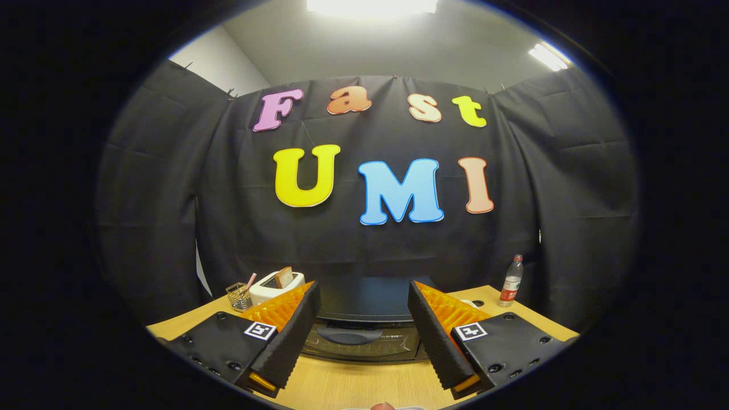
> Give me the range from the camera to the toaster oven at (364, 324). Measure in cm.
24.7
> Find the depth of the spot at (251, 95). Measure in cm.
82.4
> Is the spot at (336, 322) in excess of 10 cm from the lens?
Yes.
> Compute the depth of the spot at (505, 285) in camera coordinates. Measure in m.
0.437
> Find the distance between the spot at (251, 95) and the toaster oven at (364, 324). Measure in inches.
58.8
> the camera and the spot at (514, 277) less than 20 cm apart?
No.
